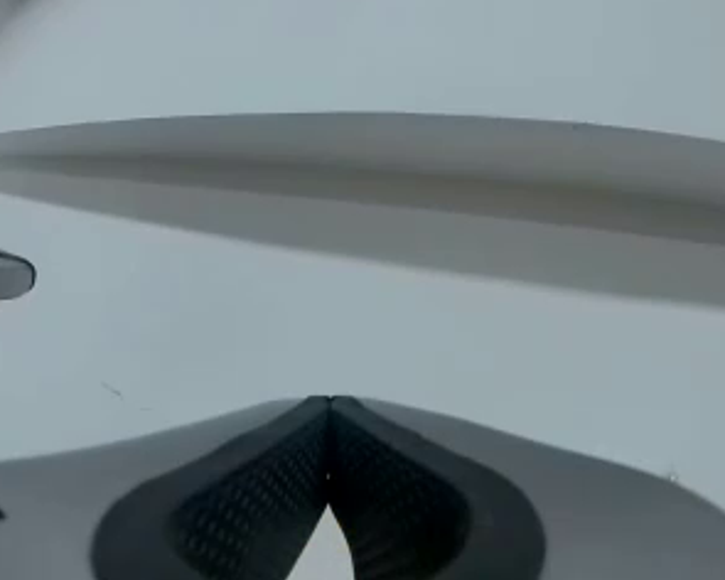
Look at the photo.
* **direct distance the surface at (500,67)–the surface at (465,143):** 4.4 inches
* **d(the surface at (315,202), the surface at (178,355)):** 14.3 inches
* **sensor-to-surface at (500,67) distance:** 16.3 inches
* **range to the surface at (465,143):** 18.5 inches
